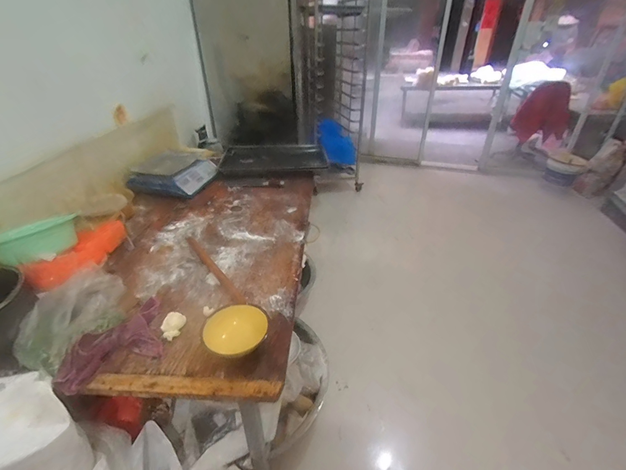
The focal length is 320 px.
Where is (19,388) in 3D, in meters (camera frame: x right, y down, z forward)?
(-0.547, 0.286, 0.593)

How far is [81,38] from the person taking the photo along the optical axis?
1.197m

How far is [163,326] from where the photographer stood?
76.3 cm

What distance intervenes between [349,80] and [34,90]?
2.072 meters

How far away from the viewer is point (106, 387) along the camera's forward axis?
649 mm

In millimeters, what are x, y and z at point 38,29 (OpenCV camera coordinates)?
(-937, -701, 1087)

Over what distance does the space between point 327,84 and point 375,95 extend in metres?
0.477

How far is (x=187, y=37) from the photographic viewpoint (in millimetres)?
1615

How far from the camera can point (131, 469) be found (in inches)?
29.30

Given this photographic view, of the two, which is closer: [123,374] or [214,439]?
[123,374]

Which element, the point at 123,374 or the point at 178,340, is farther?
the point at 178,340

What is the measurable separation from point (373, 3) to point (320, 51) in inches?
17.01

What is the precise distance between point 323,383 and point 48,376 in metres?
0.867

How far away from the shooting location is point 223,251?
1.021 metres

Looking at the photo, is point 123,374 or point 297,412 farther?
point 297,412

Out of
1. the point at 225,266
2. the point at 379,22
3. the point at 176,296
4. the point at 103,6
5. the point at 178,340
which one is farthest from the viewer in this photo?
the point at 379,22

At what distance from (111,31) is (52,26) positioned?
22.0 cm

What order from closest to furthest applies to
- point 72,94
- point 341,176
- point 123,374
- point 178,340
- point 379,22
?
point 123,374 < point 178,340 < point 72,94 < point 379,22 < point 341,176

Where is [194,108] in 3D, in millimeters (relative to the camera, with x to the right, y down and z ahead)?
(-638, -678, 1714)

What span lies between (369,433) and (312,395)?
306 mm

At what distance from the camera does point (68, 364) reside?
2.138 feet

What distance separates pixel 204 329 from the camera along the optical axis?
26.93 inches

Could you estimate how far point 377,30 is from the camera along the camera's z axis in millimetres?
2168
